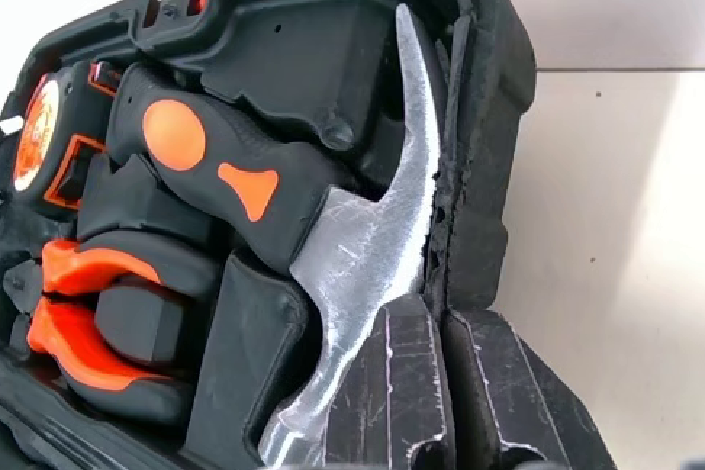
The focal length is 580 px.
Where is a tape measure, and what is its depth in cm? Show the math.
Position in the image: (68, 112)
Edges: (46, 212), (80, 62)
Size in the image = sqrt((80 - 46)^2 + (212 - 62)^2) = 154 px
Actual size ≈ 5.4 cm
Depth = focal length * actual size / size in the image = 580 * 5.4 / 154 = 20.3 cm
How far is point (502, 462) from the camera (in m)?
0.063
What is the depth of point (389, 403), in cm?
6.7
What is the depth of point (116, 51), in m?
0.201
